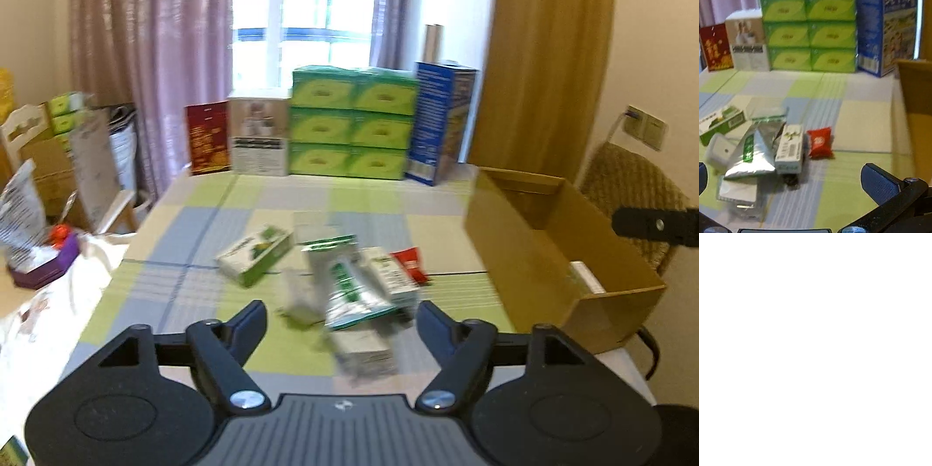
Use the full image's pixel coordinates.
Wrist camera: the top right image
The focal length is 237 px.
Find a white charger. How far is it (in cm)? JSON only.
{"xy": [719, 152], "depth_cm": 39.7}
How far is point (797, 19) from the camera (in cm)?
62.4
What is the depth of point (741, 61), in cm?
75.6
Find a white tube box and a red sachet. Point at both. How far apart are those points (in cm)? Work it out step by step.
White tube box: pixel (791, 147), depth ≈ 39.2 cm
Red sachet: pixel (819, 142), depth ≈ 42.4 cm
Difference across the image ≈ 5.3 cm
Depth difference = 42.4 - 39.2 = 3.2 cm
Distance = √(difference across the image² + depth difference²) = √(5.3² + 3.2²) = 6.2 cm
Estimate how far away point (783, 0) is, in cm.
59.9
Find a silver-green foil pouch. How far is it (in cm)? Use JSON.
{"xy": [755, 150], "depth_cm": 38.7}
